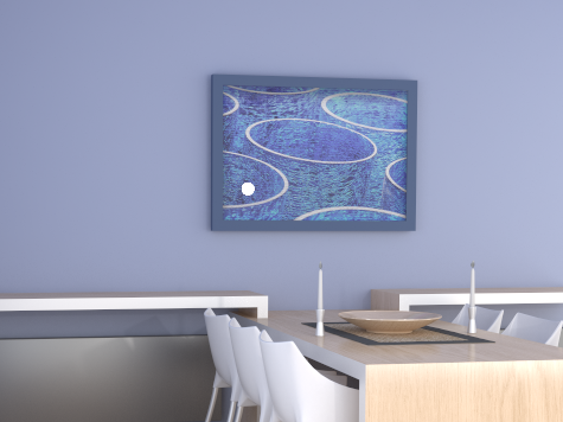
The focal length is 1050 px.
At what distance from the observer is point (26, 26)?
5882mm

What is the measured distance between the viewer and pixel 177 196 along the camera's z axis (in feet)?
20.0

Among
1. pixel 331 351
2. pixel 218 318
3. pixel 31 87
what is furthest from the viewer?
pixel 31 87

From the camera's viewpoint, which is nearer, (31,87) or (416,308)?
(31,87)

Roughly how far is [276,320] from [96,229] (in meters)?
1.20

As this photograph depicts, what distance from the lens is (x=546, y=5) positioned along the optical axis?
22.1 ft

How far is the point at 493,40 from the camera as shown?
6.64 meters

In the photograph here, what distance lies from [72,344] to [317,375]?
2.24m

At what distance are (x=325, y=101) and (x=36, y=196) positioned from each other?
178cm

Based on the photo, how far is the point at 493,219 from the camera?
663 centimetres

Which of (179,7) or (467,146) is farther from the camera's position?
(467,146)

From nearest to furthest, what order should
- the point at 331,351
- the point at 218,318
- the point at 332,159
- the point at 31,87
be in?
the point at 331,351, the point at 218,318, the point at 31,87, the point at 332,159

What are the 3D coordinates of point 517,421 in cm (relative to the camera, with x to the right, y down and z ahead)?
(91, 81, 409)

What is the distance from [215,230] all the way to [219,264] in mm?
219

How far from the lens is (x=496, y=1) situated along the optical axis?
21.8 feet

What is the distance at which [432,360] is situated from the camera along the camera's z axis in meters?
4.05

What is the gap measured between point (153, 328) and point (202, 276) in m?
0.42

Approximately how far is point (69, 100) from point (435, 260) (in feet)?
7.91

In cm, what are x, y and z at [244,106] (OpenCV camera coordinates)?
(-22, -61, 614)

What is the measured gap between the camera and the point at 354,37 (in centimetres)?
640

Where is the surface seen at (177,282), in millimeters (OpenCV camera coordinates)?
(-608, 418, 6096)

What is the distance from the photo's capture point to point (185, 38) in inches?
241

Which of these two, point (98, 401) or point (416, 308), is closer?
point (98, 401)
